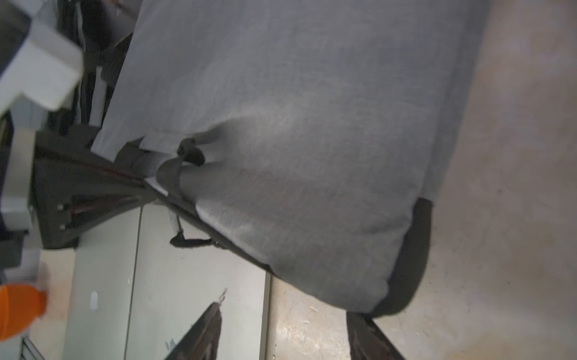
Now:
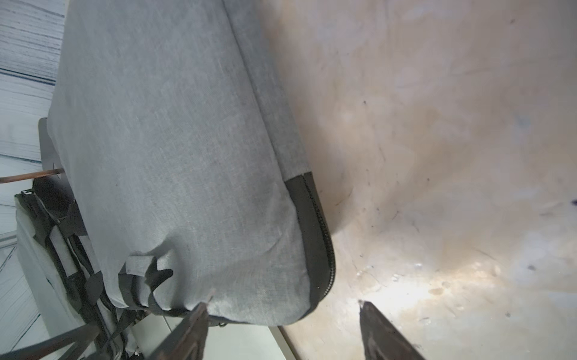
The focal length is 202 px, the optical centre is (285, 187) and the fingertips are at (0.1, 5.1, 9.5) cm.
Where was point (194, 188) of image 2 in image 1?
[305, 131]
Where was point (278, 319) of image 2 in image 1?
[326, 293]
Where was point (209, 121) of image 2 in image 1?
[383, 94]
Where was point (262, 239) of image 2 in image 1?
[353, 222]
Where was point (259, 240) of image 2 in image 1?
[347, 220]
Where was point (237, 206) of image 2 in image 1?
[345, 179]
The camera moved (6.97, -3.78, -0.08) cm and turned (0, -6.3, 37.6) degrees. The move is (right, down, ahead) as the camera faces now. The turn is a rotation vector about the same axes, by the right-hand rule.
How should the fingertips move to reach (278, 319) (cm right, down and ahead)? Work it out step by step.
In image 1: (326, 293)
Lens distortion: small
Without the rotation = (326, 293) rotated by (0, 6.3, -37.6) degrees = (408, 241)
Shift in x = 408 - 278 = 130 px
Pixels from centre = 408 - 285 = 123 px
Depth = (focal length · move right - pixels from centre · move ahead) / shift = (202 · 6.97 - 123 · (-0.08)) / 130 = (1407.94 - (-9.84)) / 130 = 1417.78 / 130 = 10.9 cm
Right of the camera ≈ -0.3 cm
Down from the camera ≈ 6.6 cm
From the fingertips = (right, down, depth) - fingertips = (-0.3, 6.6, 10.9) - (0.1, 5.1, 9.5) = (-0.4, 1.5, 1.4) cm
Would closing now pinch that exact spot? no
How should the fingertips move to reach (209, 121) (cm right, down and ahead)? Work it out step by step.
In image 1: (383, 94)
Lens distortion: small
Without the rotation = (383, 94) rotated by (0, 6.3, -37.6) degrees = (328, 41)
Shift in x = 328 - 209 = 119 px
Pixels from centre = 328 - 285 = 43 px
Depth = (focal length · move right - pixels from centre · move ahead) / shift = (202 · 6.97 - 43 · (-0.08)) / 119 = (1407.94 - (-3.44)) / 119 = 1411.38 / 119 = 11.9 cm
Right of the camera ≈ -4.4 cm
Down from the camera ≈ -3.6 cm
From the fingertips = (right, down, depth) - fingertips = (-4.4, -3.6, 11.9) - (0.1, 5.1, 9.5) = (-4.5, -8.7, 2.4) cm
Would closing now pinch that exact spot? no
